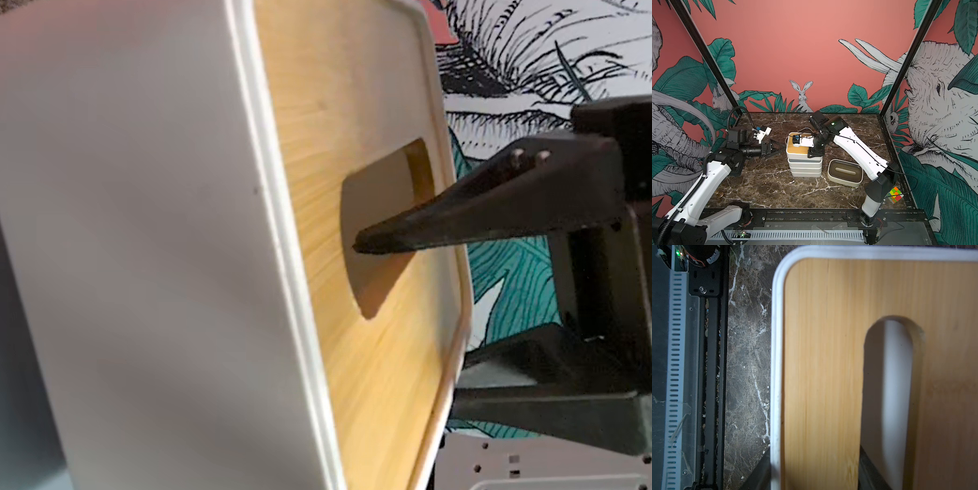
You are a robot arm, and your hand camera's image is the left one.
Say the depth of the point at <156, 138>. Roughly is fine.
10 cm
I want to know how far the point at <366, 385> is from the camera. Roughly is fine.
14 cm
The point at <635, 152> or the point at <532, 31>, which one's closer?
The point at <635, 152>
